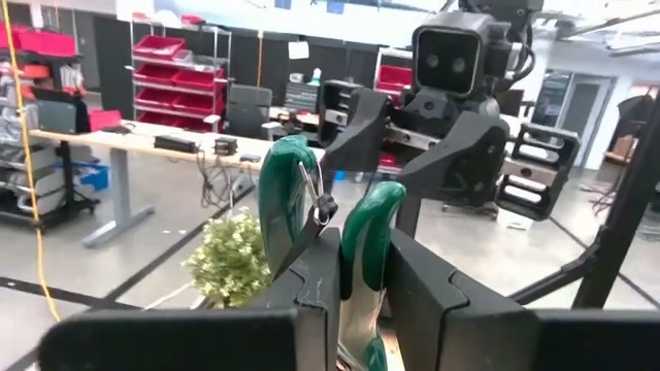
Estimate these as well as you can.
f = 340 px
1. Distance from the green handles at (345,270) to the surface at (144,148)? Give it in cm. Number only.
227
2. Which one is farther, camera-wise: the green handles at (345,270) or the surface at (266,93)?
surface at (266,93)
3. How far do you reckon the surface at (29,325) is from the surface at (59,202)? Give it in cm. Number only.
116
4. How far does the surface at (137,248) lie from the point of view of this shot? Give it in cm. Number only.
241
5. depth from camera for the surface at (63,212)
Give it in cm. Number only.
253
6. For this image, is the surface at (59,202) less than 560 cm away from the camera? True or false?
True.
